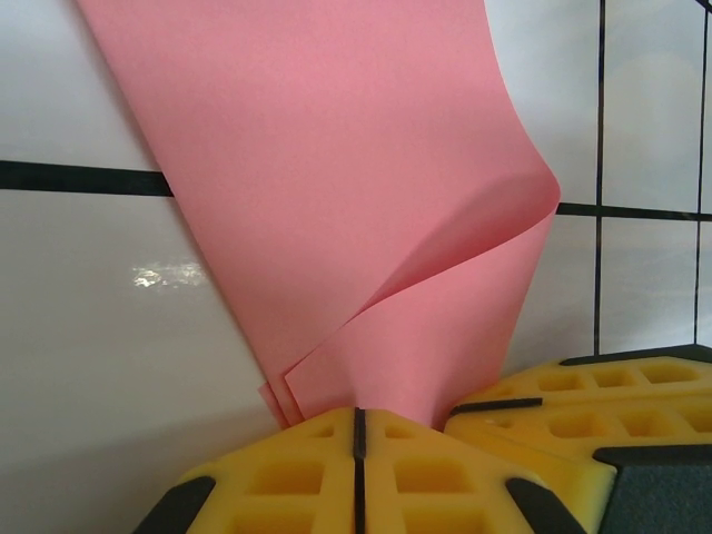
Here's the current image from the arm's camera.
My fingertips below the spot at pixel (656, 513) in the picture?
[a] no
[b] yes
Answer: [a] no
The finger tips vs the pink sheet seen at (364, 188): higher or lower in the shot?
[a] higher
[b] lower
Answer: [b] lower
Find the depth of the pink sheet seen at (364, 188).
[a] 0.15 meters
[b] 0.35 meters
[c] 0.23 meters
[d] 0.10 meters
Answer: [d] 0.10 meters
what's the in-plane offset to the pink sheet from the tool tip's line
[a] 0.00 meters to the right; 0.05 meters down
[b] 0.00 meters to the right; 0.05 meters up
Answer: [b] 0.00 meters to the right; 0.05 meters up
